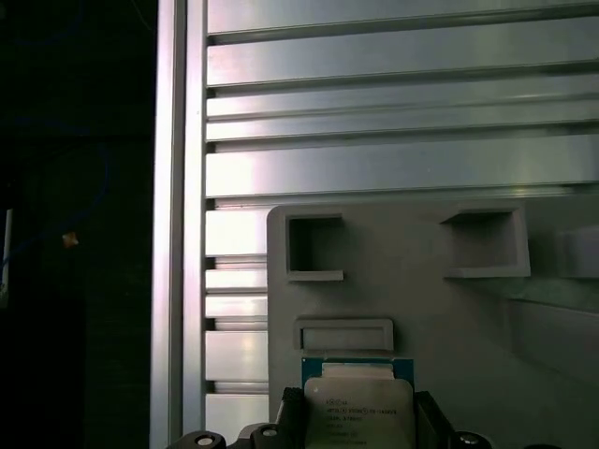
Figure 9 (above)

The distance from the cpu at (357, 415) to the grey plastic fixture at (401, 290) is 10.6 centimeters.
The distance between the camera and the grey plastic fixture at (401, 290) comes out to 23.1 centimeters.
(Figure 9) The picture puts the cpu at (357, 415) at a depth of 13.9 centimeters.
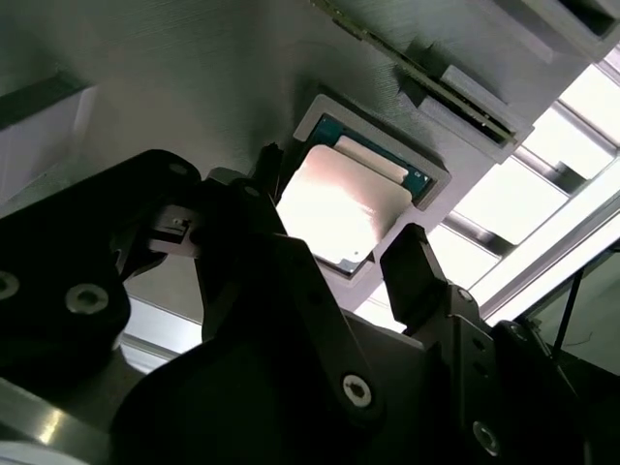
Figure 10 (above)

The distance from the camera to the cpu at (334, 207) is 14.4 centimeters.
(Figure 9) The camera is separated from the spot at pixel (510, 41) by 24.5 centimeters.
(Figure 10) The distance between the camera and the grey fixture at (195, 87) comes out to 13.4 centimeters.
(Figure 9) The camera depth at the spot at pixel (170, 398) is 23.6 centimeters.
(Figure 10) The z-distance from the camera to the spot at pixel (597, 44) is 10.2 centimeters.
